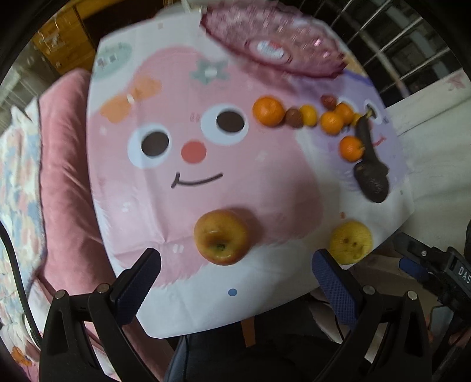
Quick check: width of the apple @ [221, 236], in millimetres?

62mm

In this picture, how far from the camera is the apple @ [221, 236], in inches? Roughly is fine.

8in

